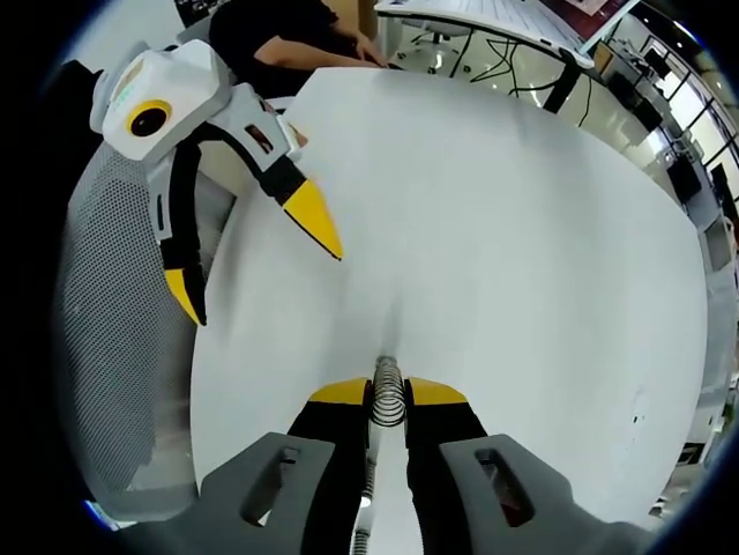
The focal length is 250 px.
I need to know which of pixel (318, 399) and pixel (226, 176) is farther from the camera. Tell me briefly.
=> Comparing how far pixel (318, 399) and pixel (226, 176) are from the camera, the farther is pixel (226, 176).
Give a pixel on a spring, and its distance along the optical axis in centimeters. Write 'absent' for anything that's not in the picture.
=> (388, 392), 10.3 cm
